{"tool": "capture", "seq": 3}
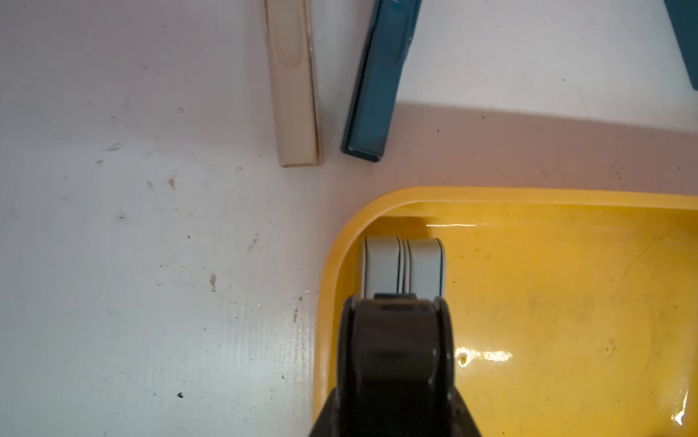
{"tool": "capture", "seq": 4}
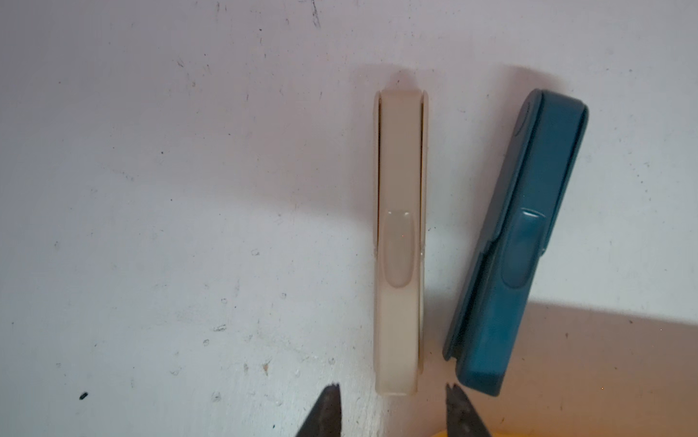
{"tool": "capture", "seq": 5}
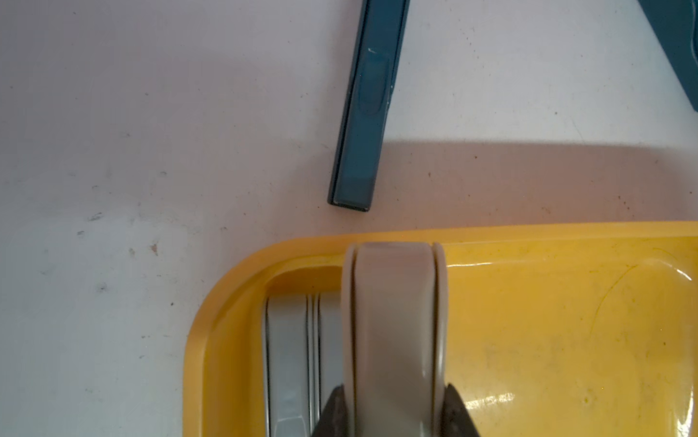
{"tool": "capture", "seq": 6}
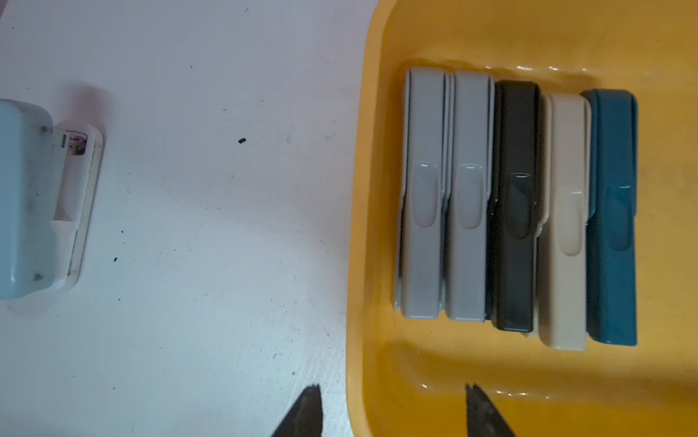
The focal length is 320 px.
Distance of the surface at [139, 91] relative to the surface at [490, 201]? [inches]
9.7 in
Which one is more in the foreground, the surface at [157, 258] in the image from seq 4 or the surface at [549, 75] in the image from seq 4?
the surface at [549, 75] in the image from seq 4
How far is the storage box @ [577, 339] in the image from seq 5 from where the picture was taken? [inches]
8.6 in
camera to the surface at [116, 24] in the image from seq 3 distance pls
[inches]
8.0 in
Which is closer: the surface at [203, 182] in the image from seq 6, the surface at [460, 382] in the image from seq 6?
the surface at [460, 382] in the image from seq 6
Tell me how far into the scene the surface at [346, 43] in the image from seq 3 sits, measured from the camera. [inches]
8.3 in
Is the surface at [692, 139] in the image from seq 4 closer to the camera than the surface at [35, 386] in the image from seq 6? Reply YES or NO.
YES
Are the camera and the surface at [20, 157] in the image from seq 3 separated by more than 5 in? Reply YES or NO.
YES
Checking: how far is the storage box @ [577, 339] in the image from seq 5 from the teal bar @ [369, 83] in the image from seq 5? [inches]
8.8 in
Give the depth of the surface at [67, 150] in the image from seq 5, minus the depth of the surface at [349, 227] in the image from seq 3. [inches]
2.0 in
